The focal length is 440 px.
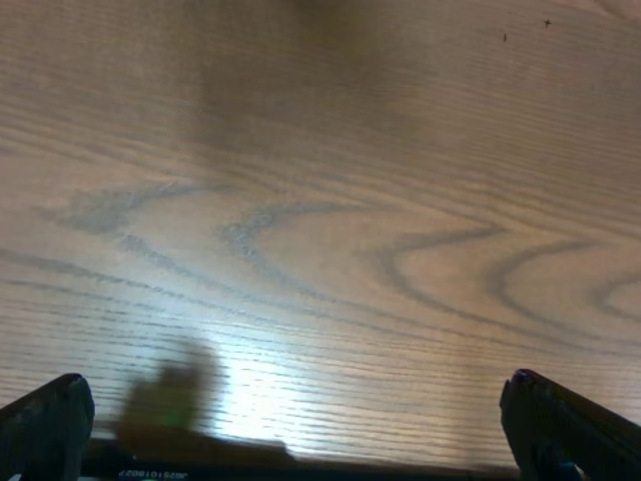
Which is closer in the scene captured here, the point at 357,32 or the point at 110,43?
the point at 110,43

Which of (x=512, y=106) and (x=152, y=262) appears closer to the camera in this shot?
(x=152, y=262)

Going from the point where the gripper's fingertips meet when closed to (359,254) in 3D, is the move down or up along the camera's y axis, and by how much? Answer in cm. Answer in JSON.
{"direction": "up", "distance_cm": 2.3}

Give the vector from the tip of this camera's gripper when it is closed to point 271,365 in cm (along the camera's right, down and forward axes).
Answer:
(-3.1, 6.0, 22.9)

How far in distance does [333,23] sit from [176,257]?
20.1cm

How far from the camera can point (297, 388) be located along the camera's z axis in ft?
1.084

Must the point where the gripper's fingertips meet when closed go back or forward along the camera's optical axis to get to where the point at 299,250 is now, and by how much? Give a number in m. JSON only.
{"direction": "forward", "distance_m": 0.226}

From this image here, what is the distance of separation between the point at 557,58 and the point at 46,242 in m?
0.409

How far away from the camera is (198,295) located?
0.308 m

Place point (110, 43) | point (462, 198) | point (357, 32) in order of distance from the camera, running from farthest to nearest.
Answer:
point (462, 198) → point (357, 32) → point (110, 43)

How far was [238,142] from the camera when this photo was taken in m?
0.305

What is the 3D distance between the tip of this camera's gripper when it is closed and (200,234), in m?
0.227

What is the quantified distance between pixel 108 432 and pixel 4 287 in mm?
124

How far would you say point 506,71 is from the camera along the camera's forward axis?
0.345m

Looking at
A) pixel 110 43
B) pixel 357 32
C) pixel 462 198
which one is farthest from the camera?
pixel 462 198

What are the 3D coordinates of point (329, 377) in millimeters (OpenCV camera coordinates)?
(6, 106, 335)

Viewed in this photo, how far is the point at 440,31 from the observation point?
33.0 cm

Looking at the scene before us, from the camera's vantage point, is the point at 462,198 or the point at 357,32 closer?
the point at 357,32

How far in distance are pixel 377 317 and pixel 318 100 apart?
169mm

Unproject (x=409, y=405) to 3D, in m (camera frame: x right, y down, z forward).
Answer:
(0.071, 0.132, 0.351)

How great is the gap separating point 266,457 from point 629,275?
342mm

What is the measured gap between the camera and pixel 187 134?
0.296m

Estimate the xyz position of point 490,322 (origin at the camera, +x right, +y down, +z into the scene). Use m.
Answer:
(0.138, 0.067, 0.360)

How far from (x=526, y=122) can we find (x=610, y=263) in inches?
5.68

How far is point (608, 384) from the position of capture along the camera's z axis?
0.390 metres

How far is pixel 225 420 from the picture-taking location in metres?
0.320

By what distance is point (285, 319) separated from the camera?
0.323 meters
